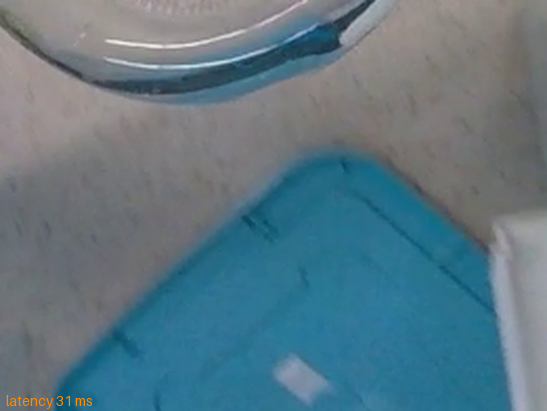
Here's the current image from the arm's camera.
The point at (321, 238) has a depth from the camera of 41.6 centimetres.
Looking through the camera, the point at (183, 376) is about 45.9 centimetres away.
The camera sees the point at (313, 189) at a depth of 40.6 centimetres.
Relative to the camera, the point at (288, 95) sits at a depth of 38.8 centimetres.
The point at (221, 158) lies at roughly 40.4 centimetres from the camera.
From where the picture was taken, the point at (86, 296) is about 44.4 centimetres away.
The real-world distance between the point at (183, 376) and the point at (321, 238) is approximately 11.6 centimetres.
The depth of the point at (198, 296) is 43.5 centimetres.
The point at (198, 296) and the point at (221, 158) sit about 7.9 centimetres from each other.
